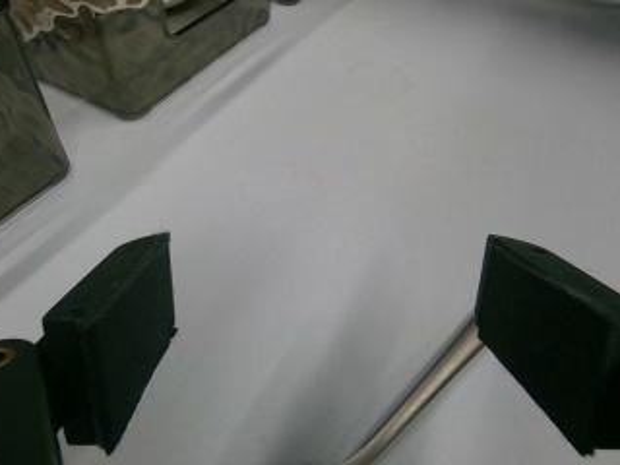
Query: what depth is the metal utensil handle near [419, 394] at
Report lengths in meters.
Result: 0.151 meters.
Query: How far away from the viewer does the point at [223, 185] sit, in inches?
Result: 7.9 inches.
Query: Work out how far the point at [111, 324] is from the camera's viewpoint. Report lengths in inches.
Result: 2.7 inches.
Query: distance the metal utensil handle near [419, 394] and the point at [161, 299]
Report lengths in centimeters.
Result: 10.3 centimeters.
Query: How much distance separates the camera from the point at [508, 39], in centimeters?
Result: 32.8 centimeters.
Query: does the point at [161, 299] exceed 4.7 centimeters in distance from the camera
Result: Yes.
